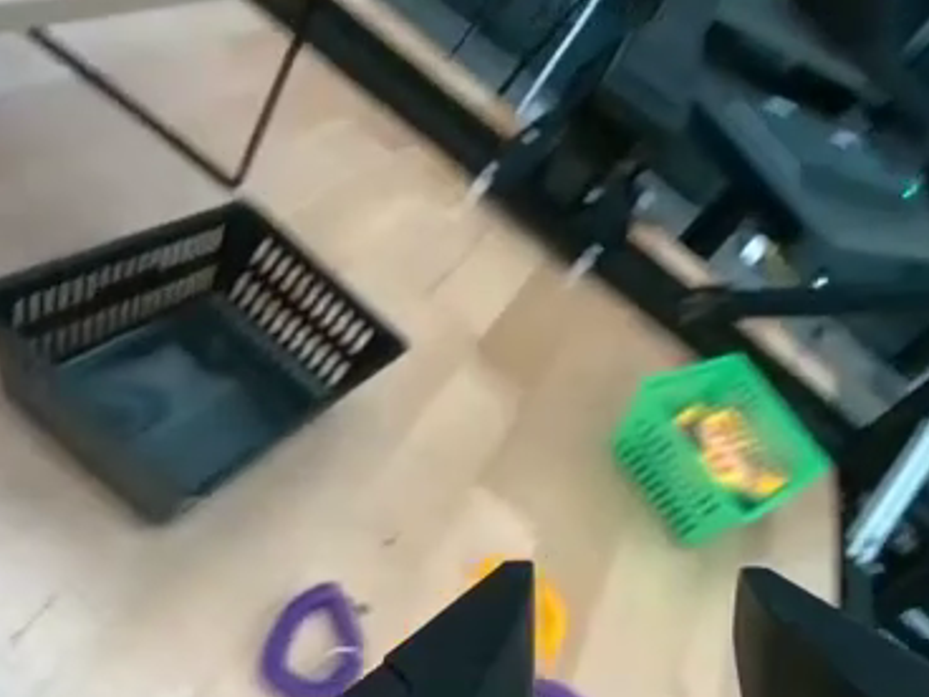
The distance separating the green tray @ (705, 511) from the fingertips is 42.8 centimetres.
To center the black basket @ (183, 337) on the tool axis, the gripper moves 19.8 centimetres to the left and 2.8 centimetres down.
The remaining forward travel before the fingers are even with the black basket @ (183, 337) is 30.9 centimetres.
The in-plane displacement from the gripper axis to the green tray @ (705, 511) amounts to 8.7 centimetres to the right and 15.8 centimetres down.
